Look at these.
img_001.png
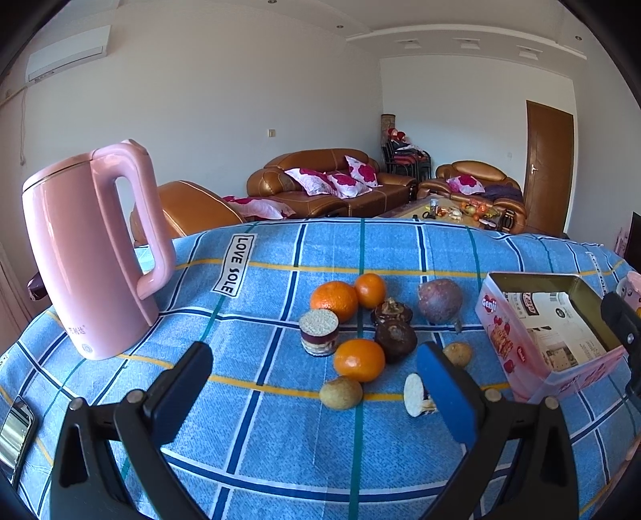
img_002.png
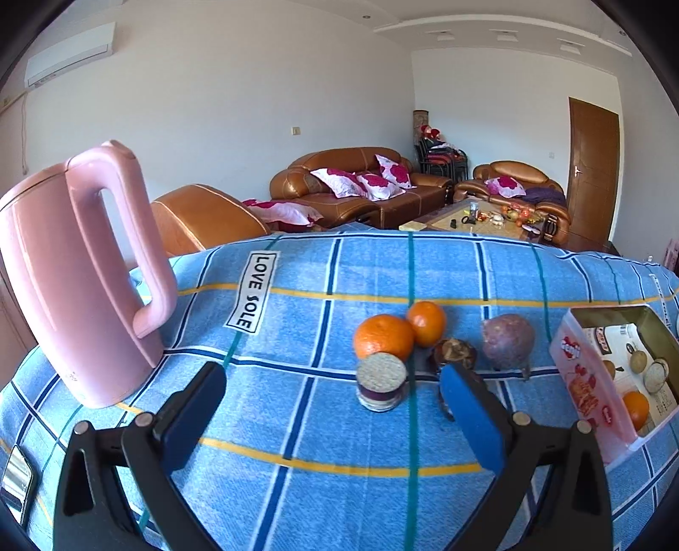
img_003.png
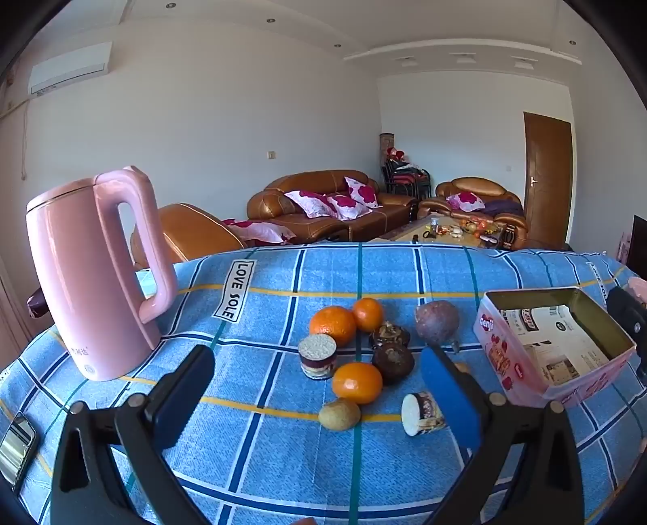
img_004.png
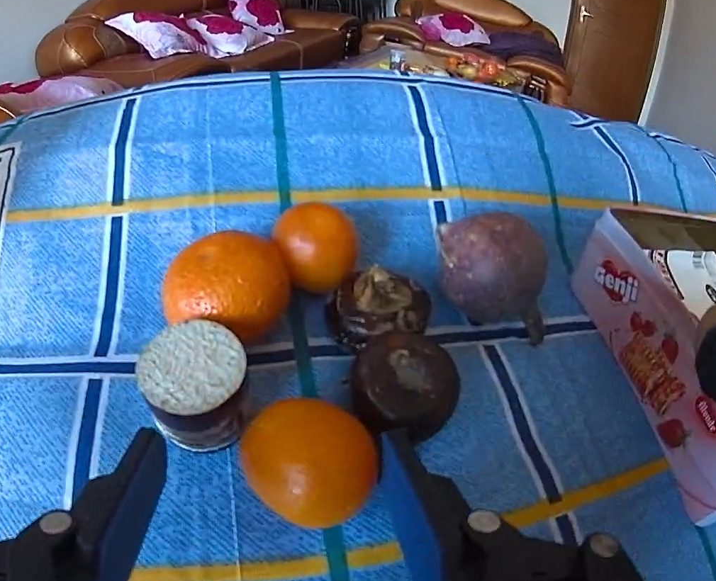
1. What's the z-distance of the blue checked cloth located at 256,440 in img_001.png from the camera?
approx. 13.7 cm
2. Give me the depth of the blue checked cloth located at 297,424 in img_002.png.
approx. 16.1 cm
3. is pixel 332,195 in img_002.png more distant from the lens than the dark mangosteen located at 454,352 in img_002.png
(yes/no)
yes
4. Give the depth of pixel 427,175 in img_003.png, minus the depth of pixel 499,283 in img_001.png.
332.1 cm
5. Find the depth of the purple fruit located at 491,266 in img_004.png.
approx. 16.1 cm
